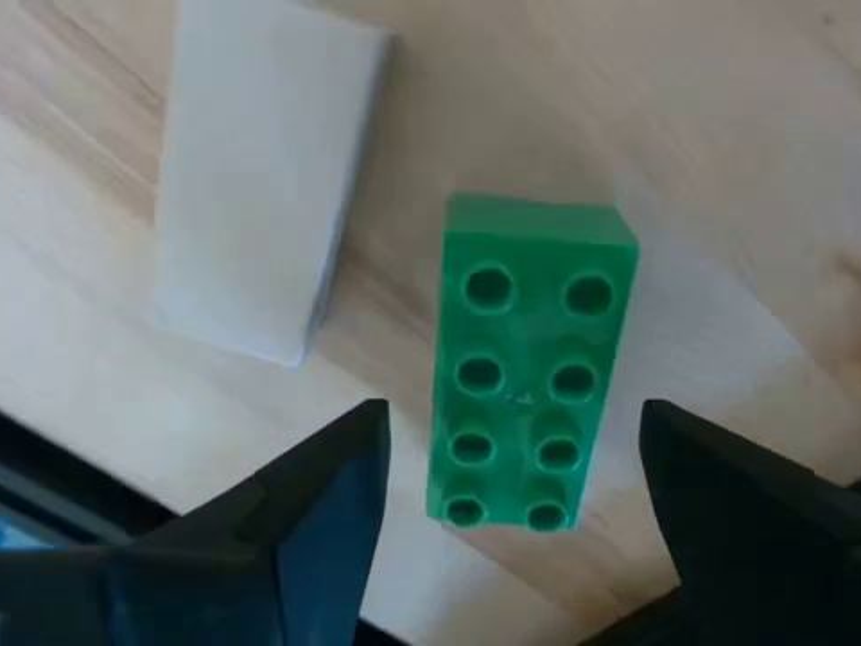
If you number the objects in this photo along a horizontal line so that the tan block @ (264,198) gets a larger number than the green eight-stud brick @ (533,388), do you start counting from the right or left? Right
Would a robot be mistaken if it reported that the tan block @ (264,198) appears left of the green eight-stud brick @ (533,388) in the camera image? No
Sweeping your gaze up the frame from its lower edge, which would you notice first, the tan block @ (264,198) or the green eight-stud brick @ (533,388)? The green eight-stud brick
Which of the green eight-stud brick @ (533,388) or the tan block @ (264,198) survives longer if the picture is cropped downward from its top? The green eight-stud brick
